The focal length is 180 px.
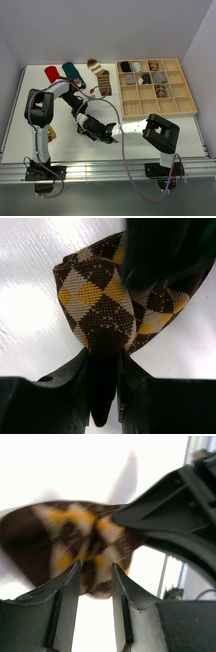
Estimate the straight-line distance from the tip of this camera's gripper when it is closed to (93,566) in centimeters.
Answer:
1.9

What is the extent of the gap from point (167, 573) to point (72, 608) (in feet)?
0.867

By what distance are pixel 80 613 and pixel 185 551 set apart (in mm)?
135

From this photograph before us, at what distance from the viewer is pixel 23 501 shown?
136 mm

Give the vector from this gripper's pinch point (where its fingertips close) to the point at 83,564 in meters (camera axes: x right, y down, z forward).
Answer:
(-0.014, 0.001, 0.021)

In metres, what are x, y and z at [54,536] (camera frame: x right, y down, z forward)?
(-0.043, -0.006, 0.140)

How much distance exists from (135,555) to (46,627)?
0.204 metres

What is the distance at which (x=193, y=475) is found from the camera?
14.9 cm

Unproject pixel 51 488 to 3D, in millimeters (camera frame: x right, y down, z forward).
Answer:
(-48, -47, 149)

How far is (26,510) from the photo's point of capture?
13.2cm

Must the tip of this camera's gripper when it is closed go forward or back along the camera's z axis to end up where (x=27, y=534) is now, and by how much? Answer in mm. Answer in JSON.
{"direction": "back", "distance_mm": 20}

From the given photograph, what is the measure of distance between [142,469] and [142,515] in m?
0.091

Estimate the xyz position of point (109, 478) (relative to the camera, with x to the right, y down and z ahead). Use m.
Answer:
(0.001, -0.070, 0.191)

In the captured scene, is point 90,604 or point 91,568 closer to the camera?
point 91,568

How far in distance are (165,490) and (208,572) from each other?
0.272ft

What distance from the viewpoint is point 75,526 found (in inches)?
5.90

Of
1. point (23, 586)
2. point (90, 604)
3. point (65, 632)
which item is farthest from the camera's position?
point (90, 604)

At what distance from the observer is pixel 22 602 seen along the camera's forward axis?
62 millimetres

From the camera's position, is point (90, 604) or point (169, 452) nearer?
point (90, 604)

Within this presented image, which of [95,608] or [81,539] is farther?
[95,608]

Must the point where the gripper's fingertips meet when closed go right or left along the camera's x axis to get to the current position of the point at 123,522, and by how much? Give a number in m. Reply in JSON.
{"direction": "right", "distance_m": 0.025}

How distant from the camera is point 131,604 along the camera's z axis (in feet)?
0.211

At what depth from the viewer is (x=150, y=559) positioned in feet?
0.940

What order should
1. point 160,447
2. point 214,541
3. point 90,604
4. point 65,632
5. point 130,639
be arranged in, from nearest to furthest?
point 130,639 → point 65,632 → point 214,541 → point 90,604 → point 160,447

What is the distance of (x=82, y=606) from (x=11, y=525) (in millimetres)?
125

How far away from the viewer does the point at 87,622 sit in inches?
8.56

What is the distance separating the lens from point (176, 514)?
154 mm
